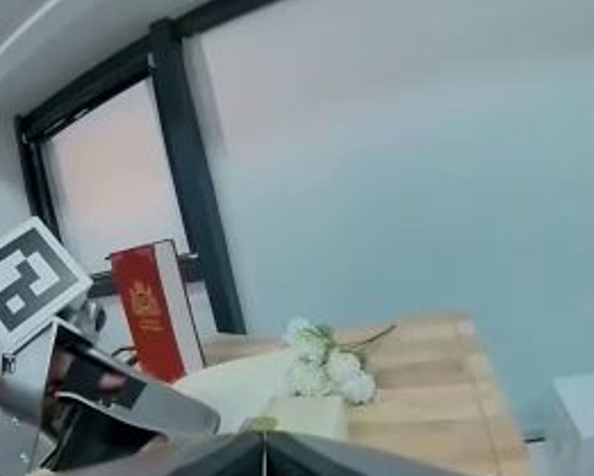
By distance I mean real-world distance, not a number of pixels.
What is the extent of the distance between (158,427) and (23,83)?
61.79 inches

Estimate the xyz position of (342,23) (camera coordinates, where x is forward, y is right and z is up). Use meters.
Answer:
(1.005, 0.153, 0.677)

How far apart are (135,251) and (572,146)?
118.0 centimetres

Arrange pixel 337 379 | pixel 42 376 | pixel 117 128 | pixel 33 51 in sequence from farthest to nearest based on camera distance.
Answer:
pixel 117 128
pixel 33 51
pixel 337 379
pixel 42 376

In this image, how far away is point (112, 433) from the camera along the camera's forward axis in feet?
0.642

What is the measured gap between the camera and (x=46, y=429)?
0.524 ft

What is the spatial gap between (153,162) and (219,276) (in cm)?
51.8

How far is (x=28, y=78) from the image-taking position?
108.1 cm

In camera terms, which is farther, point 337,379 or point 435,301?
point 435,301

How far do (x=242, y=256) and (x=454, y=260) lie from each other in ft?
2.290

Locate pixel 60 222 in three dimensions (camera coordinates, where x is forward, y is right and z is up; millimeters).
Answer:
(1431, -1130, 90)

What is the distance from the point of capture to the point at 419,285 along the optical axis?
41.07 inches

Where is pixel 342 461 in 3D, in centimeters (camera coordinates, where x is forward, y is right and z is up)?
(8.2, 1.3, -5.9)

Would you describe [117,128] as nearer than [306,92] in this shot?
No

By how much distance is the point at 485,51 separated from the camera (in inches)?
35.67

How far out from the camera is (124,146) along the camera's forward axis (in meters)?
1.264

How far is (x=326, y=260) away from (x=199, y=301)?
0.508 meters

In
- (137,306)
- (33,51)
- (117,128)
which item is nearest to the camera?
(137,306)

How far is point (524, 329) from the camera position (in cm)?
96.7

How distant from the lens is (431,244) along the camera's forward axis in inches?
40.13

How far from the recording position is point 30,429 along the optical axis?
5.72 inches

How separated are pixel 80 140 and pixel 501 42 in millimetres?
1617
